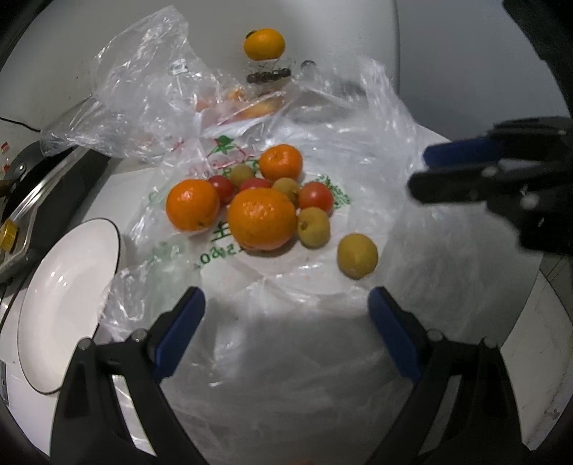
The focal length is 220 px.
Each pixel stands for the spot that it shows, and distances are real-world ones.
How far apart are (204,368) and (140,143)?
34.1cm

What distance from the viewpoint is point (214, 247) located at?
16.1 cm

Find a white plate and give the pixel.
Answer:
(68, 297)

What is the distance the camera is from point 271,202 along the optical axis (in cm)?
13.3

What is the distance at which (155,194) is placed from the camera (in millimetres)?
204

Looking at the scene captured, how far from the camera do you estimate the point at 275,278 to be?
0.136 meters

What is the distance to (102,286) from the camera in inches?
5.19

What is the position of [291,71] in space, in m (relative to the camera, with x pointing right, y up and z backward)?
(0.016, 0.385, -0.428)

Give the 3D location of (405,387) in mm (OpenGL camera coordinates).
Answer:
(61, -79, -77)

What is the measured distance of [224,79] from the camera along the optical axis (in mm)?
356

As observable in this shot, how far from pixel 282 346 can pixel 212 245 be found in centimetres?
9.3

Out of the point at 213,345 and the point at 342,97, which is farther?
the point at 342,97

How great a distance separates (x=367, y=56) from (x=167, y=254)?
2.753ft

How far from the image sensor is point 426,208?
16.3 centimetres

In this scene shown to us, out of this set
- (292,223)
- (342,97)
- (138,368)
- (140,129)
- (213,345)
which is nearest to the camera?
(138,368)

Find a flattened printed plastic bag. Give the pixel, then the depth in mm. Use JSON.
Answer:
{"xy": [322, 304], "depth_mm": 119}

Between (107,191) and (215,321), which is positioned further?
(107,191)

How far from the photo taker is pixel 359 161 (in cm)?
21.4

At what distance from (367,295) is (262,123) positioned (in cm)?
20.4

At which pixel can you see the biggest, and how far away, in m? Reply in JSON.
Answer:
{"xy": [263, 218], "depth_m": 0.128}
